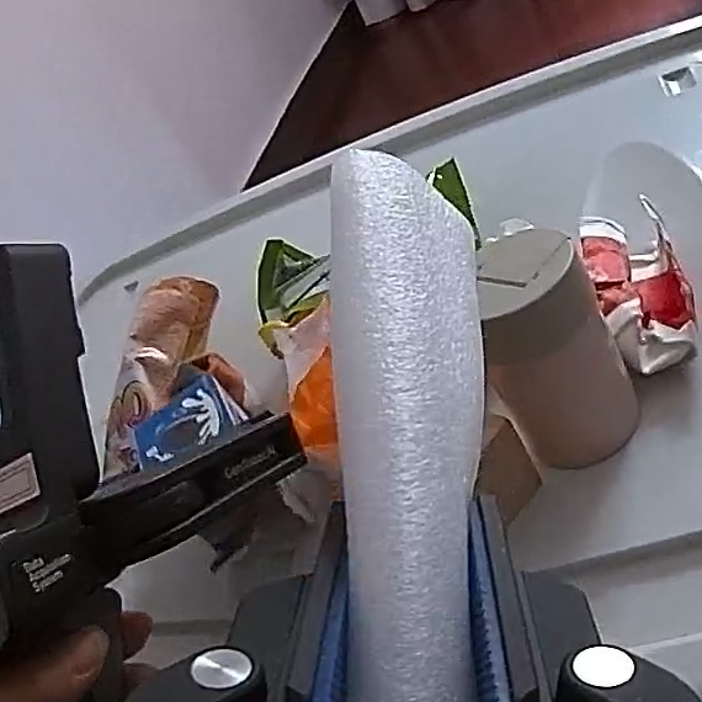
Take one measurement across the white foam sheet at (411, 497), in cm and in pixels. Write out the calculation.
Actual span ~ 1.8 cm
Opposite edges: (344, 500), (472, 495)
Span in the image = sqrt((472 - 344)**2 + (500 - 495)**2) = 128 px
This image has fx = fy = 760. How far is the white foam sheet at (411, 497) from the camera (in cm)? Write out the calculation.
Depth = focal length * actual span / span in the image = 760 * 1.8 / 128 = 10.7 cm
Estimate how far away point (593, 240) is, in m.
0.321
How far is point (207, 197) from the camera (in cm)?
129.4
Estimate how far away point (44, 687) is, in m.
0.156
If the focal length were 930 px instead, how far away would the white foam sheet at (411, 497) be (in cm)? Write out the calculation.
Depth = focal length * actual span / span in the image = 930 * 1.8 / 128 = 13.1 cm
